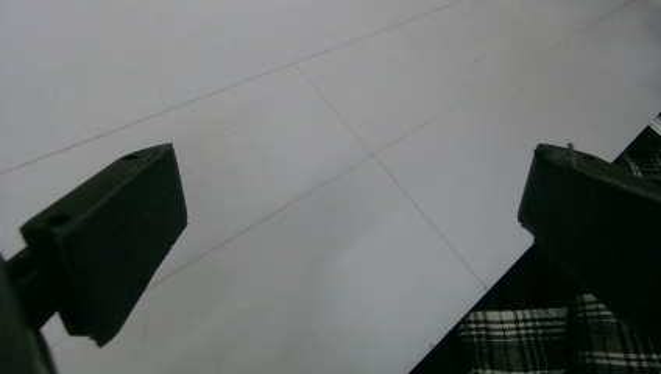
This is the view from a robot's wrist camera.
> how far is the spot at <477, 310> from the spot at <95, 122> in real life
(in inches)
approx 10.6 inches
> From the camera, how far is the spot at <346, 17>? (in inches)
Roughly 11.2 inches from the viewpoint.
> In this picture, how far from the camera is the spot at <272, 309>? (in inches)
Approximately 6.5 inches.
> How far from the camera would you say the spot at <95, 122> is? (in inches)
It's 7.5 inches away.
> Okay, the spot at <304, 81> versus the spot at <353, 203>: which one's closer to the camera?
The spot at <353, 203>, I think.
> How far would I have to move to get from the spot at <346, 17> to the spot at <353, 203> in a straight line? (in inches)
Somewhere around 6.9 inches.
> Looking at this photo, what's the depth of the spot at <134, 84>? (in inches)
Depth: 8.2 inches.
